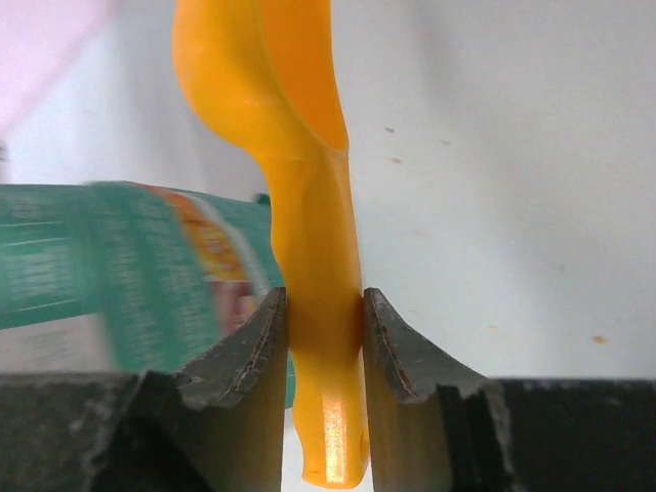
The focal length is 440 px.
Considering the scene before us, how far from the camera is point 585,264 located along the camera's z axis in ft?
0.94

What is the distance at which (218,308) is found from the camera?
24.0cm

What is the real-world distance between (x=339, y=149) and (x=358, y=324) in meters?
0.05

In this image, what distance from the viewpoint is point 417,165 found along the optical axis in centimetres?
35.7

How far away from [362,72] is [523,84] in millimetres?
140

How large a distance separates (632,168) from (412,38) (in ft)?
0.65

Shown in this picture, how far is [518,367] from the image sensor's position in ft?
1.00

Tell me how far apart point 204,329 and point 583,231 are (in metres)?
0.24

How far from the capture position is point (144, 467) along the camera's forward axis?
0.04 meters

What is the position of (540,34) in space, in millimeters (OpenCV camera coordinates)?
(150, -149, 308)

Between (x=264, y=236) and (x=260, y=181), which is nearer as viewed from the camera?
(x=264, y=236)

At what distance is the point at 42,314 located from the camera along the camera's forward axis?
18.9 cm

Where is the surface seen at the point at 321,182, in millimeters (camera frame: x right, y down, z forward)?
(-2, -18, 125)

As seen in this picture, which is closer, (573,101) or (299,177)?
(299,177)

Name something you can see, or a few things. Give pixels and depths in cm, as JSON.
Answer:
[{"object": "scoop", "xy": [317, 236], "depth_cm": 12.7}]

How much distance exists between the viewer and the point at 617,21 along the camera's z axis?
0.926 ft

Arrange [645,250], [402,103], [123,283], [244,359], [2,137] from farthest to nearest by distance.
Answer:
1. [2,137]
2. [402,103]
3. [645,250]
4. [123,283]
5. [244,359]

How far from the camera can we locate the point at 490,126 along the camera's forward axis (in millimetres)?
325
